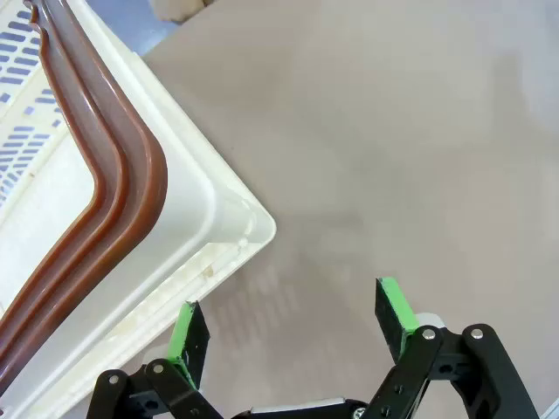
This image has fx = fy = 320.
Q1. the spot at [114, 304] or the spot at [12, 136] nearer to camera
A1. spot at [114, 304]

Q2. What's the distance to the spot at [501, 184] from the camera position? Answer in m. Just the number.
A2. 0.24

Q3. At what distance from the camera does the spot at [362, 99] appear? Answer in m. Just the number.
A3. 0.27

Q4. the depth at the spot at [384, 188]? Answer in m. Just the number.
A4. 0.26

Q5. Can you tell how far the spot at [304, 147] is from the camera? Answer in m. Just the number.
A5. 0.27

